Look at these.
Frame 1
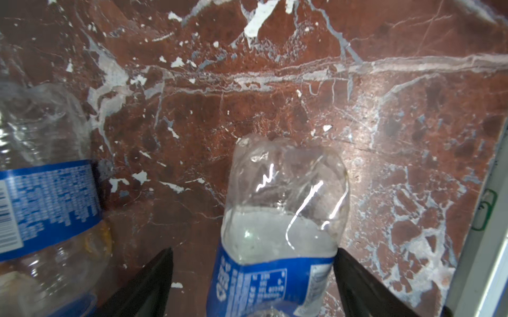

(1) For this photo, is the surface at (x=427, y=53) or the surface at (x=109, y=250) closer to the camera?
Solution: the surface at (x=427, y=53)
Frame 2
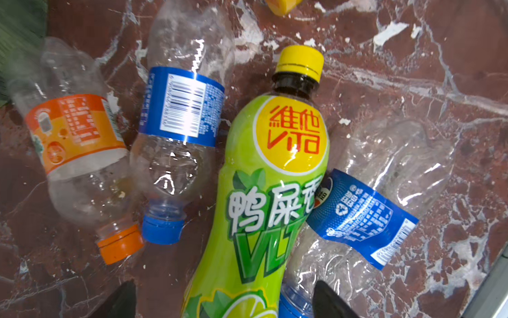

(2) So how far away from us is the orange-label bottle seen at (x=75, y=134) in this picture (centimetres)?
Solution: approximately 14.1 centimetres
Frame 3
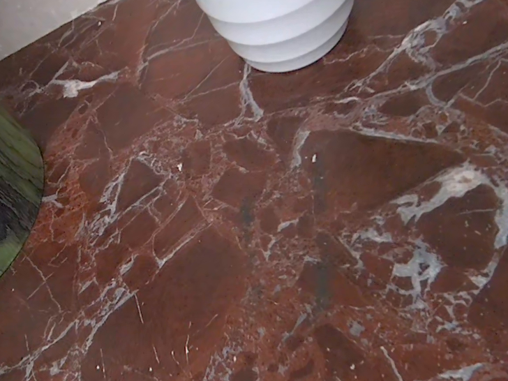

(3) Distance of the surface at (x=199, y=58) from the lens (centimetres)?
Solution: approximately 41.3 centimetres
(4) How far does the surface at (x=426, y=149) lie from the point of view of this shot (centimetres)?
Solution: approximately 32.0 centimetres
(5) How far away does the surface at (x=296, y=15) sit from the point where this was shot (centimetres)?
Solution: approximately 31.6 centimetres
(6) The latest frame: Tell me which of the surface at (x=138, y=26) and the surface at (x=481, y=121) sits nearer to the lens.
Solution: the surface at (x=481, y=121)
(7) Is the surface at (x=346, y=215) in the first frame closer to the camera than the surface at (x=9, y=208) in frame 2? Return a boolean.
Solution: true
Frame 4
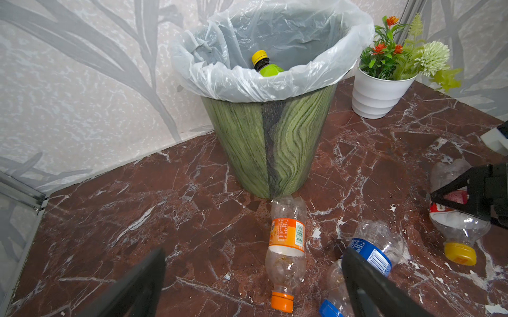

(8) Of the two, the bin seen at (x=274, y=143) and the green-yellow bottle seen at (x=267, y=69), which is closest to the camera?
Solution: the bin
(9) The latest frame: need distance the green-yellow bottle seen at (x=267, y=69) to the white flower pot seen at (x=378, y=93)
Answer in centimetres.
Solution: approximately 29.3 centimetres
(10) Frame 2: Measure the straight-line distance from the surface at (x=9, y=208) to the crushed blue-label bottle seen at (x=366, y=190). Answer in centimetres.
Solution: approximately 30.9 centimetres
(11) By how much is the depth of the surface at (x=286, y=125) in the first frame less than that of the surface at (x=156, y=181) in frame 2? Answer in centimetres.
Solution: 2.4 centimetres
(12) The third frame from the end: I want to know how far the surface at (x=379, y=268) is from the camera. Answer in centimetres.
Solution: approximately 17.0 centimetres
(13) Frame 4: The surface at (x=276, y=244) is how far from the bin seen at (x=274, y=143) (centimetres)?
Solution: approximately 14.8 centimetres
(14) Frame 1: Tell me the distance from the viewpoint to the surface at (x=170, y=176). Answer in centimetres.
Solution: approximately 13.1 centimetres
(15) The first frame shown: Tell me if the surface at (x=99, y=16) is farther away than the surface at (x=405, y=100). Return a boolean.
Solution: true
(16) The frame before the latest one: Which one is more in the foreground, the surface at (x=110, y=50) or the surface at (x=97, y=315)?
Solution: the surface at (x=97, y=315)
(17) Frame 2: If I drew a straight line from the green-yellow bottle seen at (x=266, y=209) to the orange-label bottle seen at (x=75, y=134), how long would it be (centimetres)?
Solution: approximately 13.5 centimetres
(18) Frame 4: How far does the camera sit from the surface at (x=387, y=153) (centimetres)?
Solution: approximately 41.8 centimetres
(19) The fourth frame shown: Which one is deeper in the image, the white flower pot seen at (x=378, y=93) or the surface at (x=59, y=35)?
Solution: the white flower pot seen at (x=378, y=93)
